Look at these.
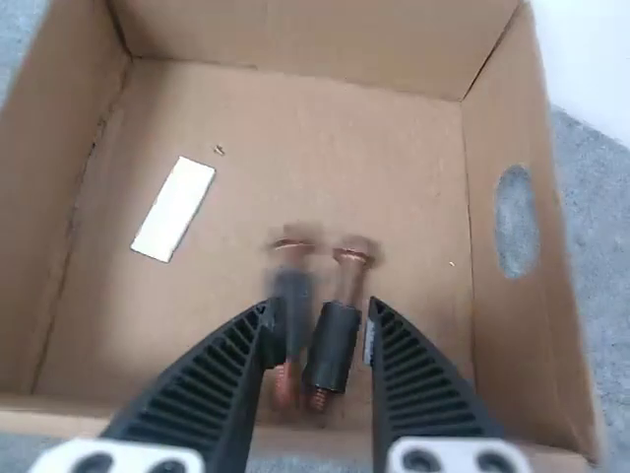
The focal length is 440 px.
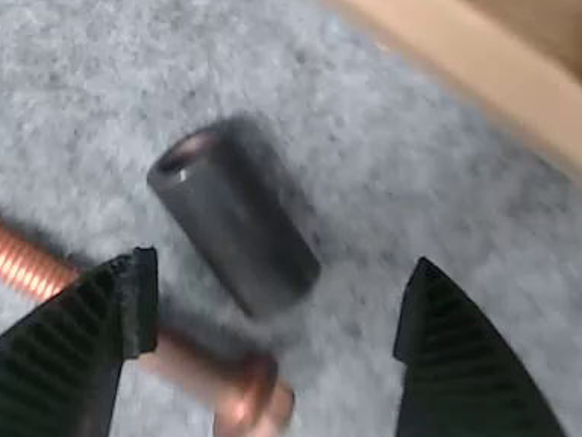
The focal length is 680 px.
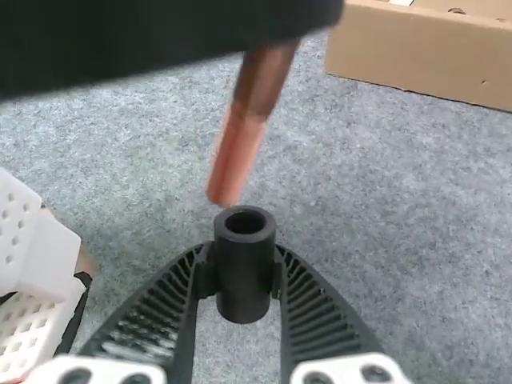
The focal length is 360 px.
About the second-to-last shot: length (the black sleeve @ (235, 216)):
0.037 meters
